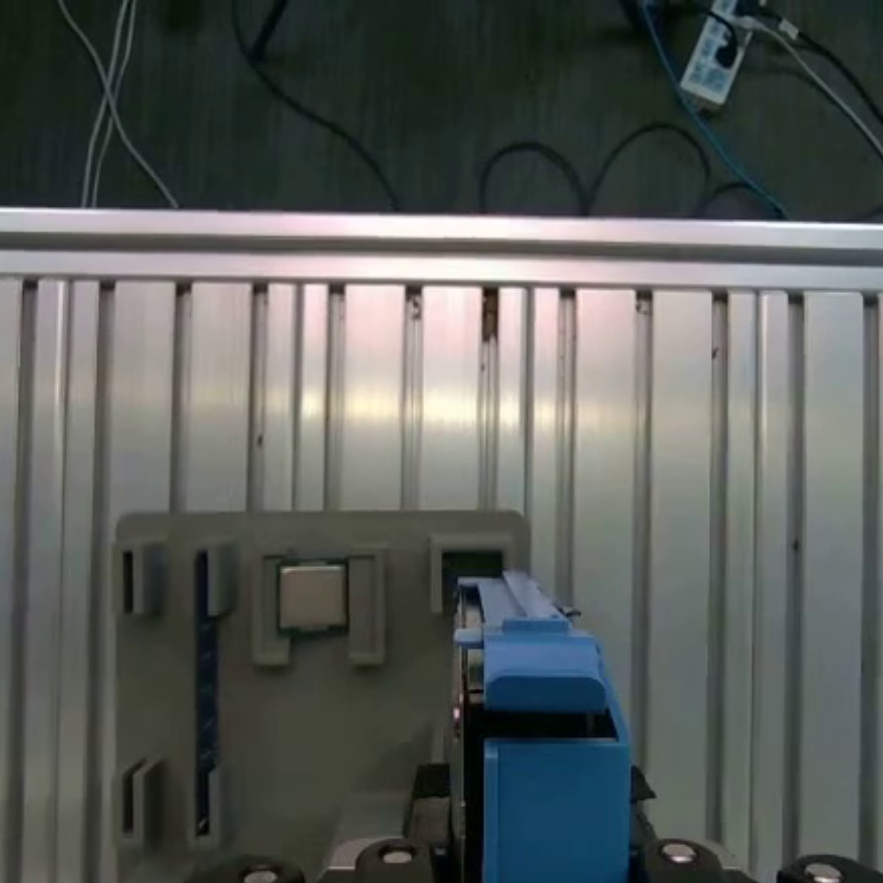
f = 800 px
Which side of the frame, left or right, would you cut away to lose the disk while keeping the square chip at (313, 599)?

right

To shift a digital zoom from framing the square chip at (313, 599) to framing the disk, which horizontal direction must the view pan in the image, right or left?

right

Would the square chip at (313, 599) need a longer hook than the disk to pull it in to the camera?

yes

